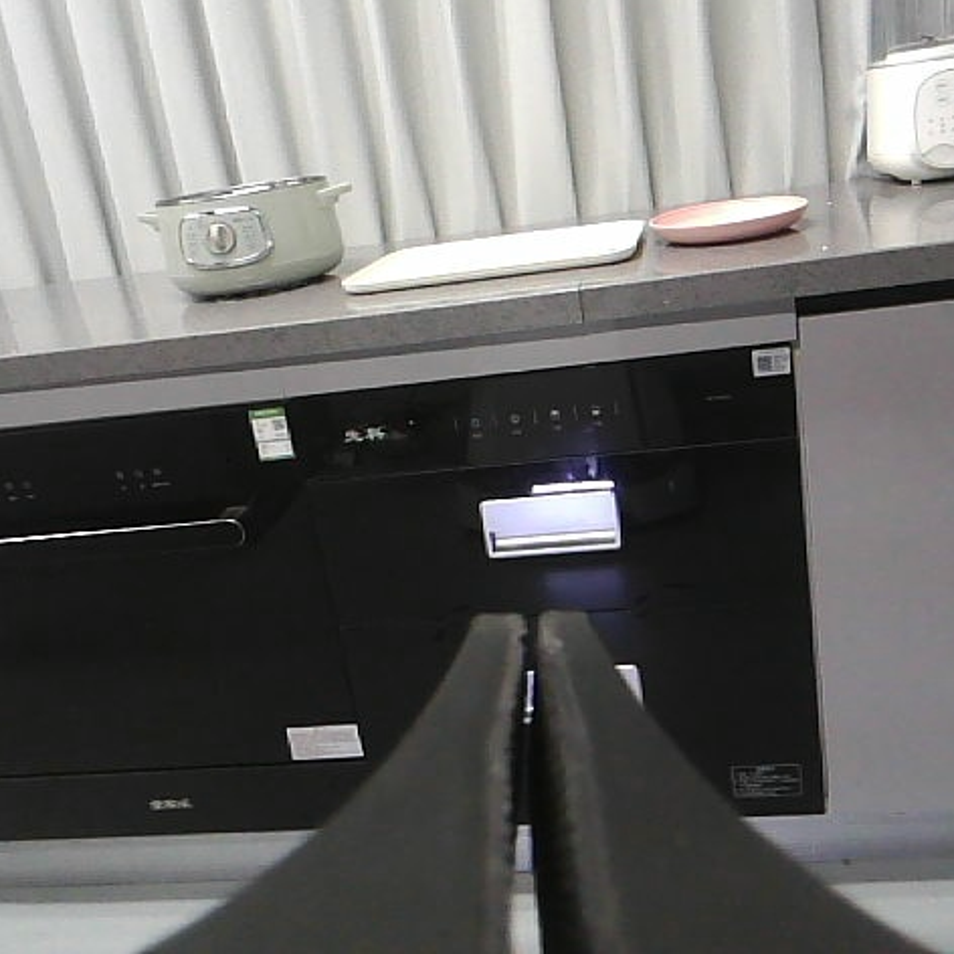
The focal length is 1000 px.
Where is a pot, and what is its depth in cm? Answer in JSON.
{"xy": [243, 237], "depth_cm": 140.3}
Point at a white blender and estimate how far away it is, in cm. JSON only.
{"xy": [948, 114], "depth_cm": 137.1}
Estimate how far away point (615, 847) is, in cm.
7.2
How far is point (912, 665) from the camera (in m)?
1.205
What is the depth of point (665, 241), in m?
1.282
